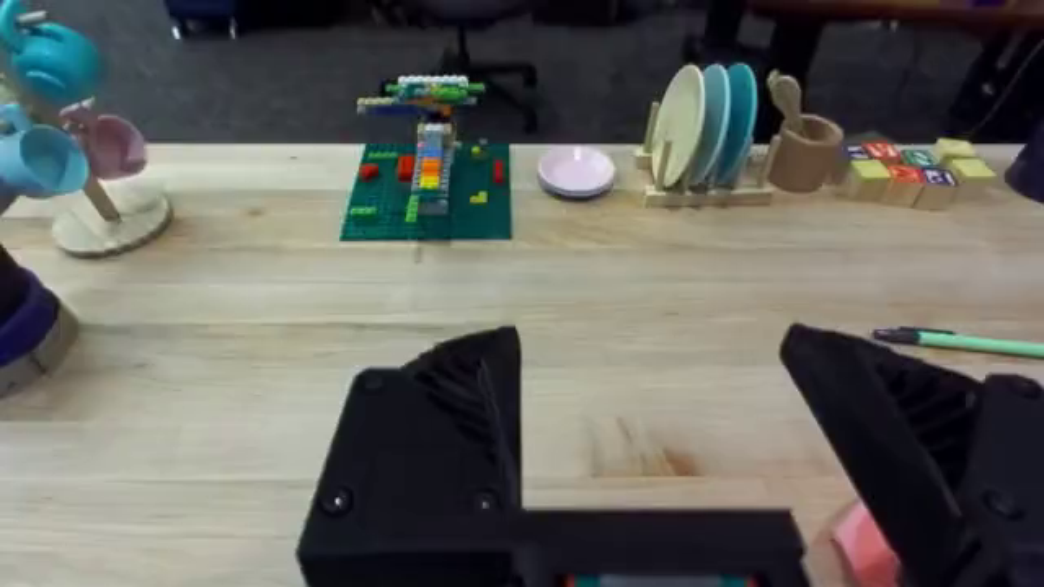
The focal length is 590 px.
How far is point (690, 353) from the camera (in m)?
0.47
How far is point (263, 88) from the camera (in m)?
2.60
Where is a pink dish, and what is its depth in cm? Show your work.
Pixel: (578, 170)
Opposite edges: (539, 172), (614, 172)
Apparent size = 614 − 539 = 75 px
Physical size ≈ 7.7 cm
Distance from the camera = focal length × physical size ÷ apparent size = 590 × 7.7 ÷ 75 = 60.6 cm
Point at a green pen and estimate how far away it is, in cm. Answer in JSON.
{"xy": [904, 335], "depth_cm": 47.3}
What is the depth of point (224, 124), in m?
2.39
